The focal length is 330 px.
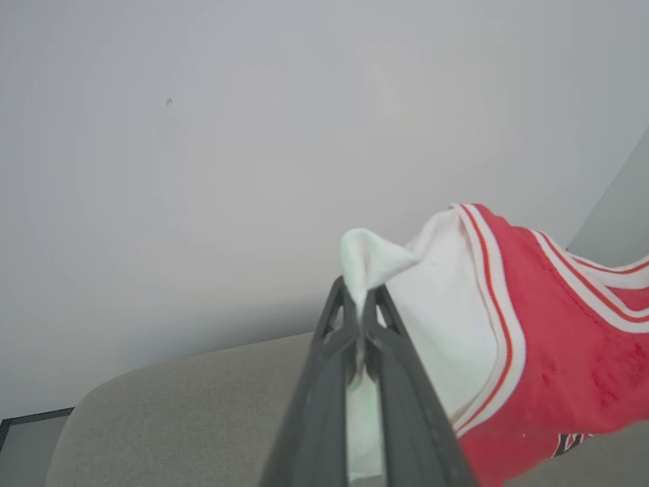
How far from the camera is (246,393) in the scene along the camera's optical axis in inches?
18.36

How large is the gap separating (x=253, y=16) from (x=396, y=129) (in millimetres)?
218

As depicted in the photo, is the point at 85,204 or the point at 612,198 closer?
the point at 85,204

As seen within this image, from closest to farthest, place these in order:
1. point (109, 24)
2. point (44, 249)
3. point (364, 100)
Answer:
1. point (109, 24)
2. point (364, 100)
3. point (44, 249)

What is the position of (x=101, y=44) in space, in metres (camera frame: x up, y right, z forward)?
(0.196, -0.219, 0.338)

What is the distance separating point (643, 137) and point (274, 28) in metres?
0.66

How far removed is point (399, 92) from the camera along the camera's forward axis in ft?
1.35

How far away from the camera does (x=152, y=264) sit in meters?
0.56

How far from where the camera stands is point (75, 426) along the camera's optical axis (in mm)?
432

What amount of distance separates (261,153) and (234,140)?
0.04 m

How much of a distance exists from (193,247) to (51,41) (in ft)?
1.00

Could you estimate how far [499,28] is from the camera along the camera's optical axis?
36.5cm

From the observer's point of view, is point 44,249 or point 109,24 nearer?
point 109,24

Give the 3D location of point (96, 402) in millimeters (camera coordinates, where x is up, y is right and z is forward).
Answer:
(-203, -291, 453)

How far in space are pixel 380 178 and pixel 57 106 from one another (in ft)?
1.30

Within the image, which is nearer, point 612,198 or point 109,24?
point 109,24

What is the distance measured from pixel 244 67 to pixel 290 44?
0.183 ft

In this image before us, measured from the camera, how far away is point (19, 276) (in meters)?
0.55

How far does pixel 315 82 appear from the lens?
393 mm

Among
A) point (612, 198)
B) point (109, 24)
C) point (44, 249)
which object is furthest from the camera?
point (612, 198)

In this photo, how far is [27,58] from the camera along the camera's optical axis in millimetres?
335

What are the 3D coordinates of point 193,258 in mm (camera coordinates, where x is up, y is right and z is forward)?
(-24, -210, 565)

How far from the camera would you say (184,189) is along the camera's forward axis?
47.5 centimetres
